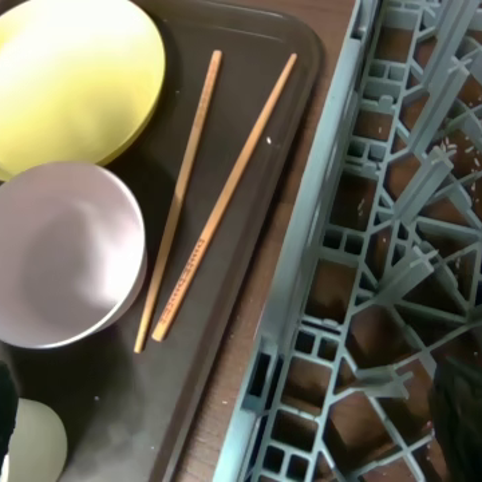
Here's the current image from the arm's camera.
The white bowl seen at (51, 255) is positioned to the gripper's left.
Along where the gripper points, the separation between its tips and the white bowl seen at (51, 255) is 8.2 inches.
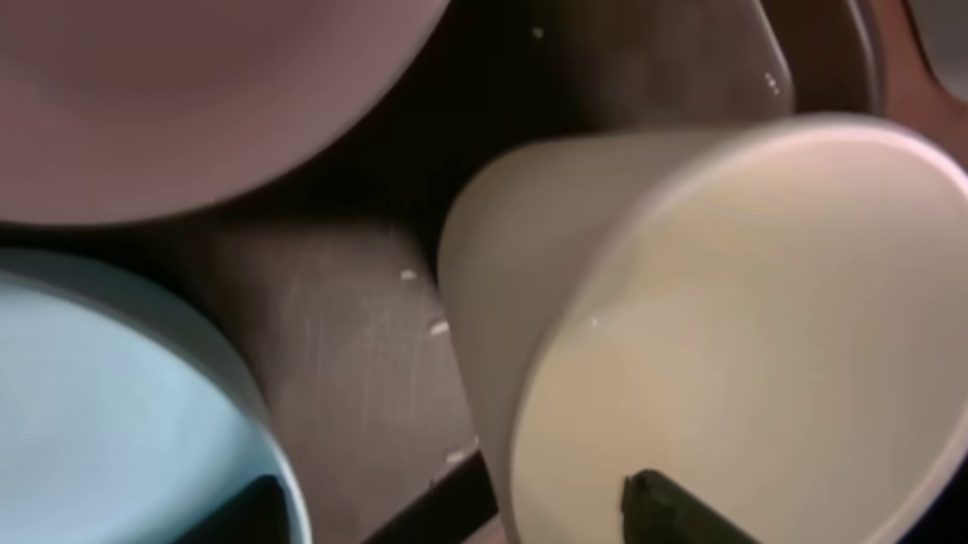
The cup seen at (755, 314) is positioned to the gripper's right.
Along where the gripper points, the separation between its tips and the cup seen at (755, 314) is 1.1 inches.
